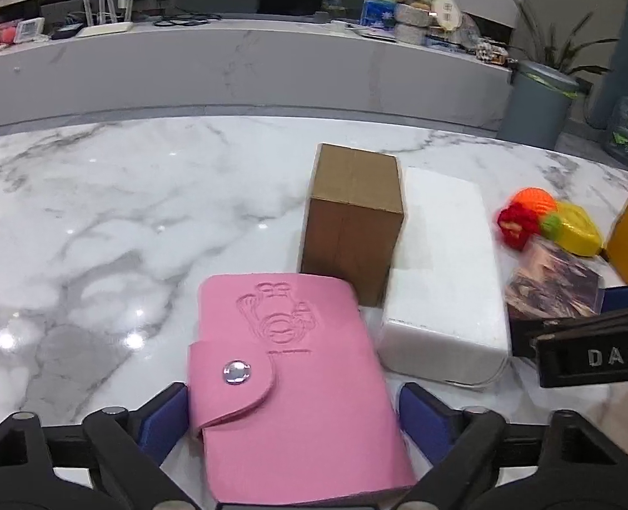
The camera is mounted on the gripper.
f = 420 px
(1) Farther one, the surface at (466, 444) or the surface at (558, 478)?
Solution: That's the surface at (466, 444).
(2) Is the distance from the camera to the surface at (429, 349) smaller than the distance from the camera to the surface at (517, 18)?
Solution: Yes.
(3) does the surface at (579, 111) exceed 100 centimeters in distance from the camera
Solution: Yes.
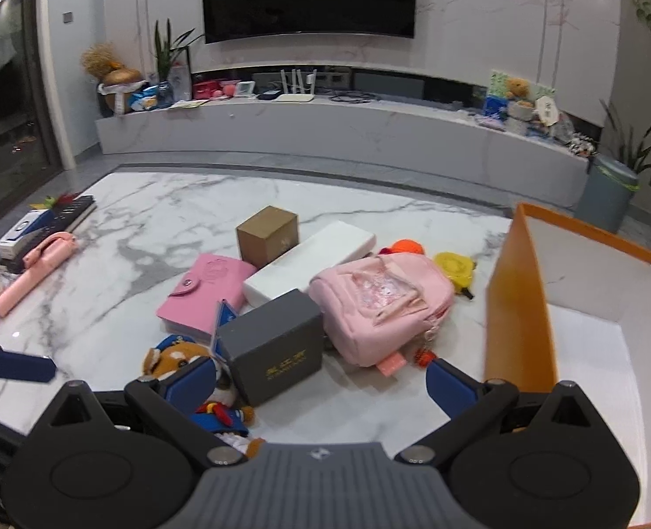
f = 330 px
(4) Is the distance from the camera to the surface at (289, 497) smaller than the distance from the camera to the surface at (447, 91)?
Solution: Yes.
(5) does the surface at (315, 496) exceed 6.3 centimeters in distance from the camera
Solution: No.
